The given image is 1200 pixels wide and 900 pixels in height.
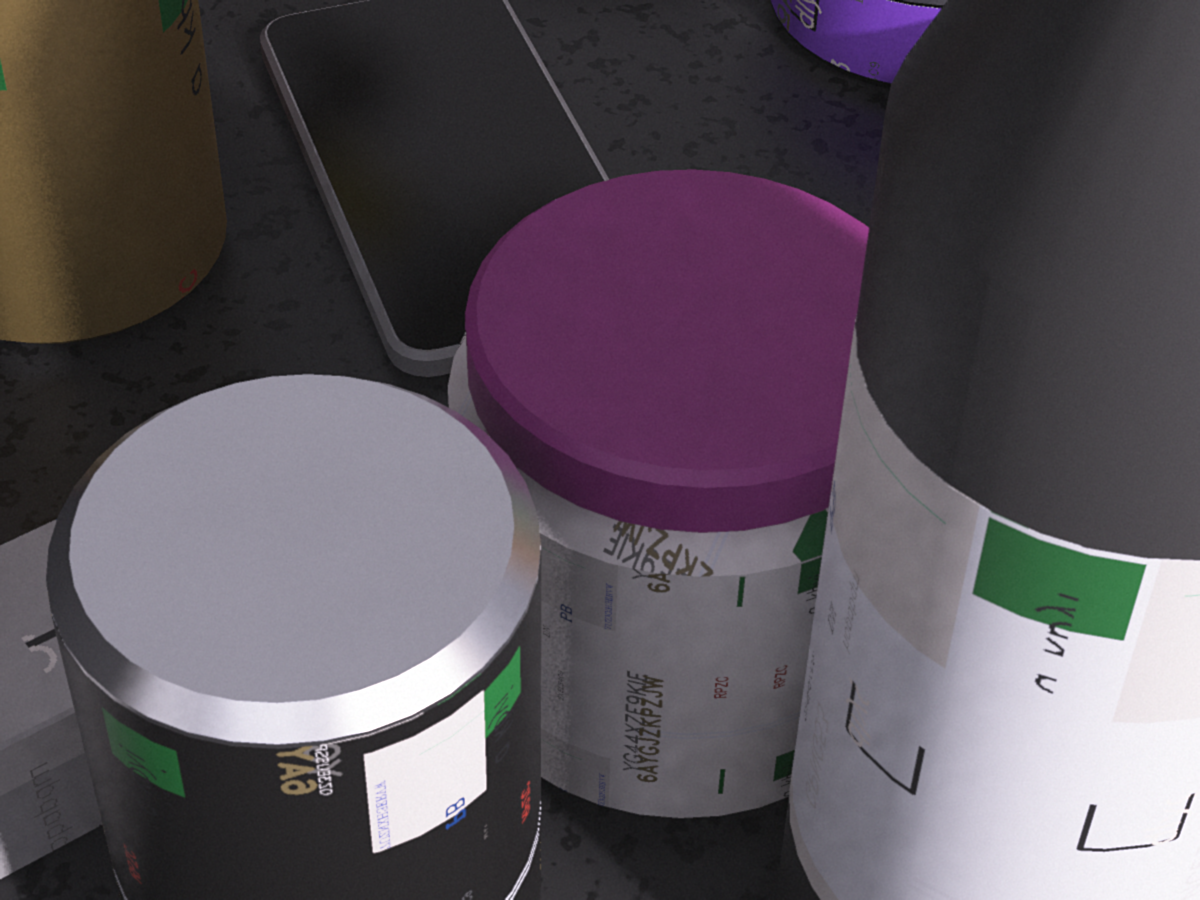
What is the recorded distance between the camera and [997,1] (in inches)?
10.16

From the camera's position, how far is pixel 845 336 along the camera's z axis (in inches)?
15.10

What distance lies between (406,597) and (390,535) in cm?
1.2

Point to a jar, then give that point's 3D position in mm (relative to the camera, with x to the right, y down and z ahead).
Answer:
[670, 469], at (11, 3, 361)

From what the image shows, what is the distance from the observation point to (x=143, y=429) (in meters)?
0.345

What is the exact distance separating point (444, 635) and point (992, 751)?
79 millimetres

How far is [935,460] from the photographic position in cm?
28.5

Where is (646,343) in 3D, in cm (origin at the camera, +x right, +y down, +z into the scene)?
(0.8, -1.8, 38.1)

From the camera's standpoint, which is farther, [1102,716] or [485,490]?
[485,490]

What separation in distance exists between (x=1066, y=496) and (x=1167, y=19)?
6.2cm

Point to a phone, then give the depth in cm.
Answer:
(424, 150), 55.8 cm

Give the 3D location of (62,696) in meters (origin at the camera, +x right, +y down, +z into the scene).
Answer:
(-0.097, 0.045, 0.400)

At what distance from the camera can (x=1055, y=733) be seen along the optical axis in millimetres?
304

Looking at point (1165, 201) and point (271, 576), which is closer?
point (1165, 201)

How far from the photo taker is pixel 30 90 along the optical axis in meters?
0.459

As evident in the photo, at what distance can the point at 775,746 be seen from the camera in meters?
0.411

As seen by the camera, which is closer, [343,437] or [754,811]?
[343,437]

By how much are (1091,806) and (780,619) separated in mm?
81

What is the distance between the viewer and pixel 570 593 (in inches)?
15.07
